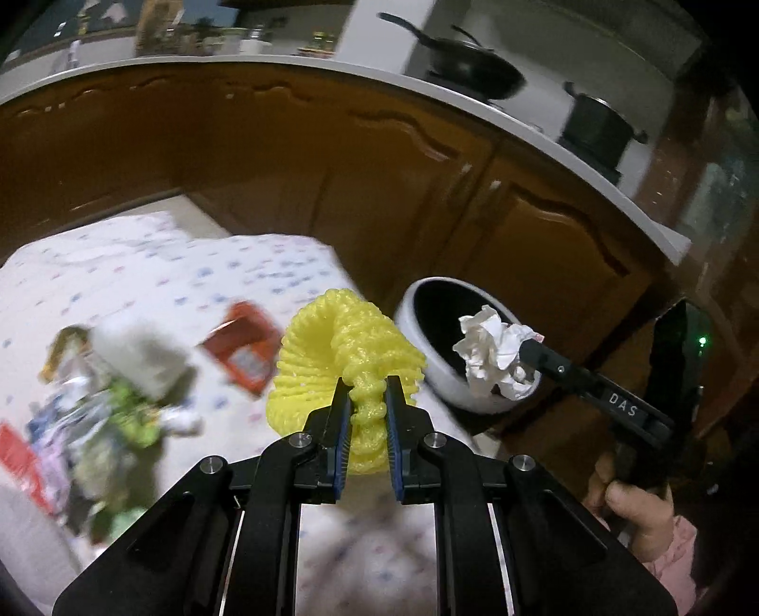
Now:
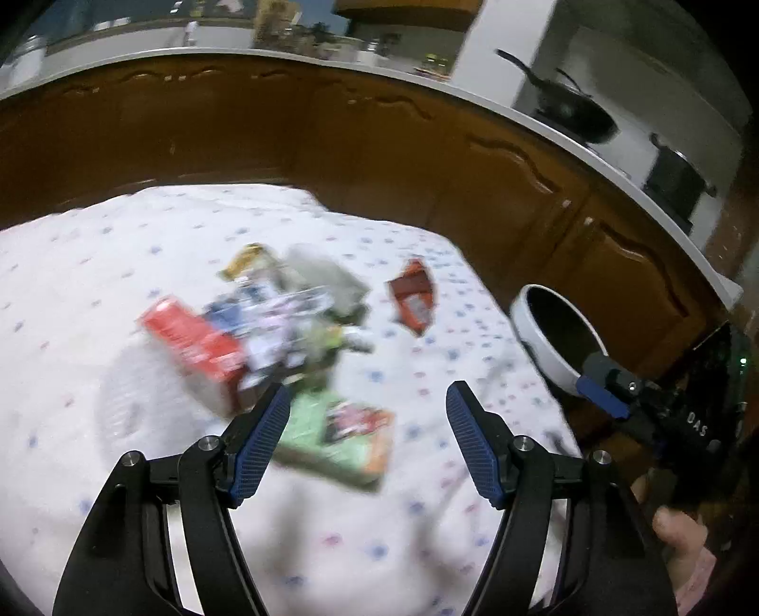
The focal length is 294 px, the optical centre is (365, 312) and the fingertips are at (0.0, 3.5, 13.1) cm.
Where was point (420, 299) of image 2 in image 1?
[250, 352]
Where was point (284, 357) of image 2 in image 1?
[78, 489]
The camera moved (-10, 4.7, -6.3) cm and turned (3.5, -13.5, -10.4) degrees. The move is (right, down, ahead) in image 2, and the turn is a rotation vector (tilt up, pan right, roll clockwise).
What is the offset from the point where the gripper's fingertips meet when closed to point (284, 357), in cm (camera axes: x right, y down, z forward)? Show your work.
Match in image 1: (78, 489)
Lens distortion: too large to triangulate
Depth by eye ~ 15.7 cm
Right of the camera ~ -4.5 cm
Down from the camera ~ 2.5 cm
From the fingertips = (right, down, depth) - fingertips = (-4.5, 2.5, 15.7) - (0.0, 3.5, 13.1) = (-4.5, -1.0, 2.6) cm
Between the fingers? no
